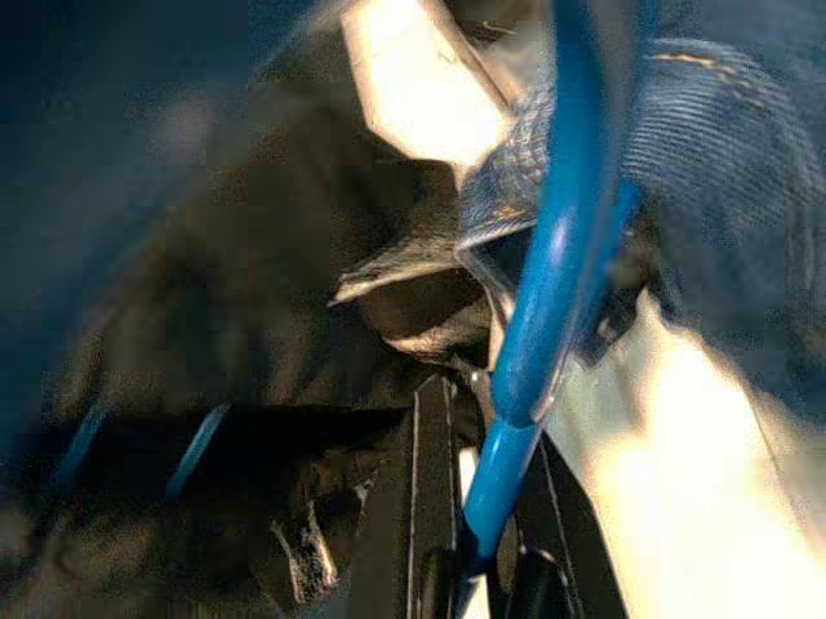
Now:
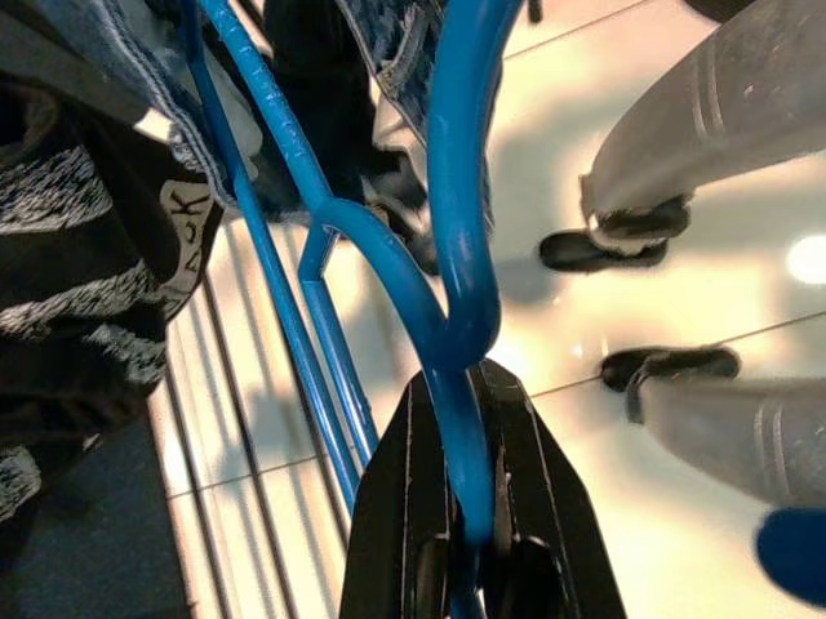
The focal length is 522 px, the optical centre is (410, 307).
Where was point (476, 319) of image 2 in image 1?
moved
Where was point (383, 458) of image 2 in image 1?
on the gripper
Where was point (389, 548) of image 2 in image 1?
on the gripper
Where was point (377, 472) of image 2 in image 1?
on the gripper
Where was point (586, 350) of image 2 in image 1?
out of view
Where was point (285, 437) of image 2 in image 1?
hidden
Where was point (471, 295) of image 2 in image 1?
moved
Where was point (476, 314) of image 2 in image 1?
moved
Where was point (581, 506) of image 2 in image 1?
on the gripper
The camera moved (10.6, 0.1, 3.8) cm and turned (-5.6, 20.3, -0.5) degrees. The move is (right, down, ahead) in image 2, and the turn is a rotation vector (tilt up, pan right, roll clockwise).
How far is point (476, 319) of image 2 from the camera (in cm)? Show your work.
Same point in image 1: it moved, so can't triangulate
Estimated depth ~ 6.6 cm
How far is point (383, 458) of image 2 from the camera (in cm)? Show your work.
Same point in image 1: it moves with the camera, so can't triangulate
Estimated depth ~ 7.6 cm
